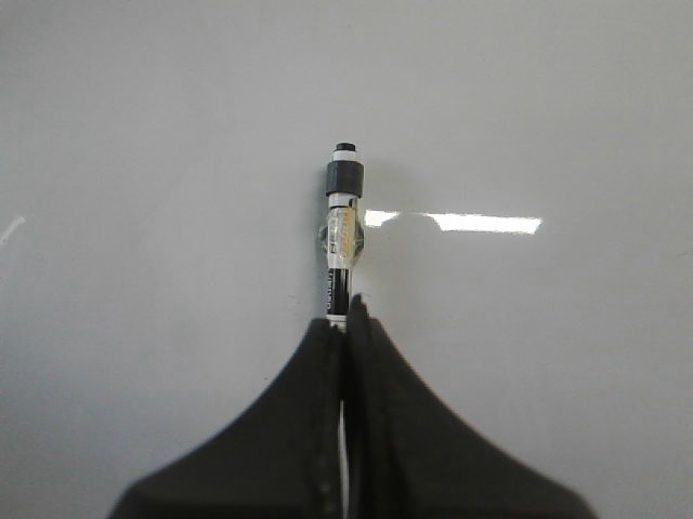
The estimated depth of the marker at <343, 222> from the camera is 30.2 centimeters.
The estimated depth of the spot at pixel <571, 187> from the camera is 36.2 centimeters.
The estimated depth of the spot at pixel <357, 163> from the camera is 31.7 centimeters.
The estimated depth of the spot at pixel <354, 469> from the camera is 8.9 centimeters.
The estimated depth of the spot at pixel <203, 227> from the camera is 35.5 centimeters.
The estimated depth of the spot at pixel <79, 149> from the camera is 35.7 centimeters.
